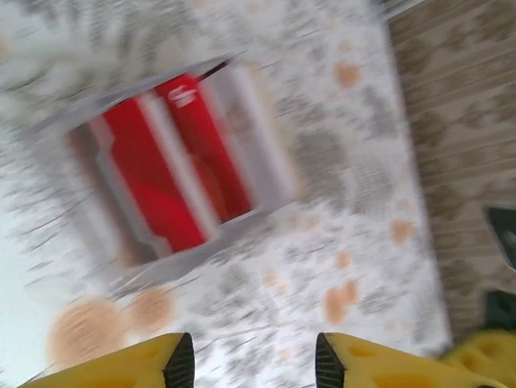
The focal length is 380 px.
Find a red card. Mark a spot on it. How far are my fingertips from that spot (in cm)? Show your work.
Where the fingertips would meet: pixel (255, 349), depth ≈ 9.4 cm
Red card: pixel (199, 131), depth ≈ 21.2 cm
Ahead = object depth - fingertip depth = 21.2 - 9.4 = 11.8 cm
Right of the fingertips ≈ -2.9 cm
Down from the fingertips ≈ -8.1 cm
Straight-line distance = √(ahead² + right² + down²) = √(11.8² + (-2.9)² + (-8.1)²) = 14.6 cm
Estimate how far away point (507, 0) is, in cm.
60.2
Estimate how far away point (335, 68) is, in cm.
49.2
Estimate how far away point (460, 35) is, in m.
0.650
